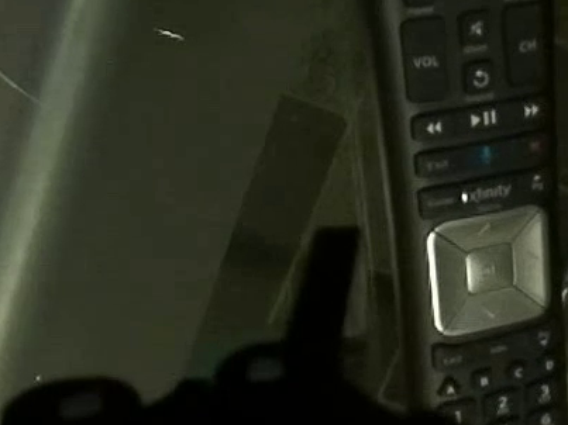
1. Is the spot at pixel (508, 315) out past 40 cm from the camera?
Nope.
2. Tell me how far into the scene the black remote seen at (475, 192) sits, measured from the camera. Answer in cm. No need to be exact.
Close to 26 cm.
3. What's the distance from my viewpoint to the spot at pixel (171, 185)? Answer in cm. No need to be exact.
It's 29 cm away.
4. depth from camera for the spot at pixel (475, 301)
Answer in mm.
275 mm or so.
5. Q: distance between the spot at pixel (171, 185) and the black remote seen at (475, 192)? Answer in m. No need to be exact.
Best guess: 0.08 m.
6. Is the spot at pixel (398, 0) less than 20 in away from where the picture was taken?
Yep.
